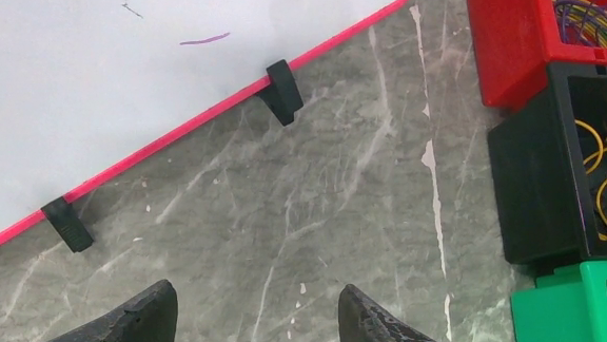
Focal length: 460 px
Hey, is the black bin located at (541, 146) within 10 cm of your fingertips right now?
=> no
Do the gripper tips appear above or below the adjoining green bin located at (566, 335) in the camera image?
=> above
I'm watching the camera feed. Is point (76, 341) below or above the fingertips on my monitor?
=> below
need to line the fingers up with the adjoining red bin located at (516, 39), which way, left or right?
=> right
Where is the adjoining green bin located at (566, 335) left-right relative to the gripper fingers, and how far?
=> right by 17.7 cm
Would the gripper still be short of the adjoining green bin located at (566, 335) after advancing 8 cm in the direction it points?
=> no
